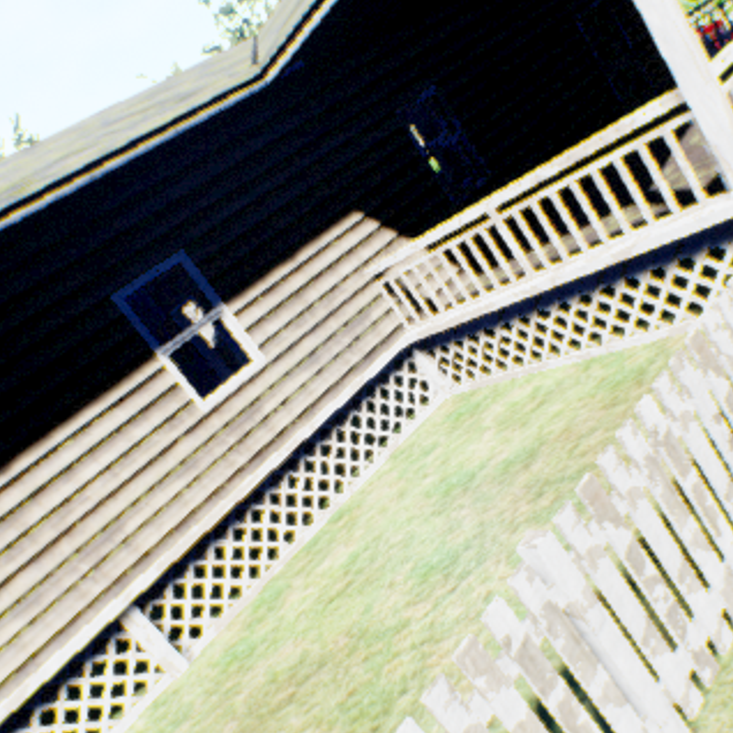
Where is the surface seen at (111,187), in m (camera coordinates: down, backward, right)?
(-1.92, -8.35, -2.78)

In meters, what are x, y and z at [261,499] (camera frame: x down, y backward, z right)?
(1.58, -8.60, -1.23)

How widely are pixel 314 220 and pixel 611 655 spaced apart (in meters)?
7.51

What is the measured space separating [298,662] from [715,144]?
5.51 meters

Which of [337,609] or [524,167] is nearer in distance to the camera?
[337,609]

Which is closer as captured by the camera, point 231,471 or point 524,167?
point 231,471

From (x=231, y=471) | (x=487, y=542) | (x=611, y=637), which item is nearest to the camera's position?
(x=611, y=637)

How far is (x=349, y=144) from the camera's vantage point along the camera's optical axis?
1022 centimetres

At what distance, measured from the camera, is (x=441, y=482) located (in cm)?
775

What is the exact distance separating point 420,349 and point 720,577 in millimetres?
6823

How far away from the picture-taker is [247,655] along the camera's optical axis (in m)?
7.00

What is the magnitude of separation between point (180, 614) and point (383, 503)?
3.24m

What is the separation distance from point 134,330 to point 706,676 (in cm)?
658

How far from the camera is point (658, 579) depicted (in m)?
3.29

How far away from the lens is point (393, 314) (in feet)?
32.9

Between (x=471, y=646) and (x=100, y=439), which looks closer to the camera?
(x=471, y=646)

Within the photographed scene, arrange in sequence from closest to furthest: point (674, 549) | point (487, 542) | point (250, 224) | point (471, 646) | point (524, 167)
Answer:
point (471, 646), point (674, 549), point (487, 542), point (250, 224), point (524, 167)

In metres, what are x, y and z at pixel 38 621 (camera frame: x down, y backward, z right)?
(2.48, -7.03, -3.16)

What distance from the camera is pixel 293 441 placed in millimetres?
8744

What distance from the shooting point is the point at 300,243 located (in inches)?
374

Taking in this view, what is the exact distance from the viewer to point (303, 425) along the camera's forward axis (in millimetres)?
8974

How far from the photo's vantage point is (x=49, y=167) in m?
8.19

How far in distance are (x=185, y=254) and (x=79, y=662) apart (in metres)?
4.51
